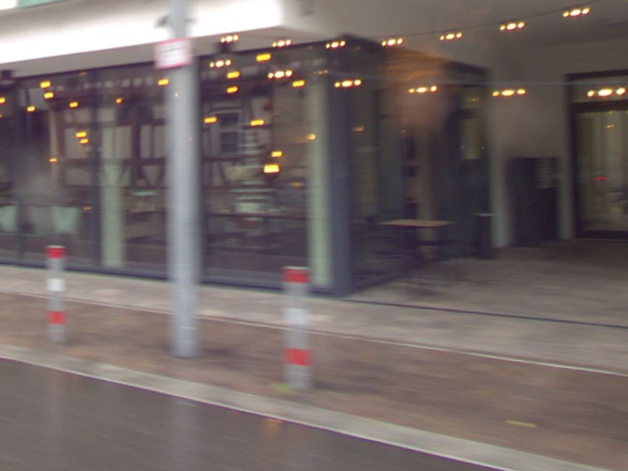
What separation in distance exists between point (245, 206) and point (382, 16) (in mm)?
3072

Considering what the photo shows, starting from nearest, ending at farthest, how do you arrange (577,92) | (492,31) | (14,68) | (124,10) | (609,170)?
(124,10)
(14,68)
(492,31)
(577,92)
(609,170)

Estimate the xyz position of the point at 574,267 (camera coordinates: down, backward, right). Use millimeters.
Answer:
(334, -11094, 3105)

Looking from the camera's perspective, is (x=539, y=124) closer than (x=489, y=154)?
No

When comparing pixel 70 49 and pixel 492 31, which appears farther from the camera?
pixel 492 31

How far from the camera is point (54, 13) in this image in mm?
8351

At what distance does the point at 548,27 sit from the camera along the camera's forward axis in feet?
40.5

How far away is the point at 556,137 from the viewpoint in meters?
14.5

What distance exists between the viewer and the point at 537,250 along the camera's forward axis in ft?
42.1

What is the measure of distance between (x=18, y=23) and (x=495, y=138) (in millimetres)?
9021

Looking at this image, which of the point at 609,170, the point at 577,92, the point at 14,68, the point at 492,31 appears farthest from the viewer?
the point at 609,170

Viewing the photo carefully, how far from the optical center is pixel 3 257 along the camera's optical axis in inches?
443

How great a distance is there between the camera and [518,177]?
44.0 ft

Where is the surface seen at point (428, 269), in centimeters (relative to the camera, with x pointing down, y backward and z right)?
(42, -1162, 146)

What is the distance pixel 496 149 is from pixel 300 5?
8032 millimetres

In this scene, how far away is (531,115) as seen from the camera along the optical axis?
14608 millimetres

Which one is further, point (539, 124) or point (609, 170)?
point (609, 170)

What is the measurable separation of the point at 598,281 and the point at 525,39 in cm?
498

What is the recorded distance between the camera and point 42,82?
11371 mm

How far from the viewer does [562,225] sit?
14182 mm

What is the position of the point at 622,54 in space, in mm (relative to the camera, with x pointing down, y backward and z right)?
(-2837, -13924, 4740)

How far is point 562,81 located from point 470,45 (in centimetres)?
290

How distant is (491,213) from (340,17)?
4.50m
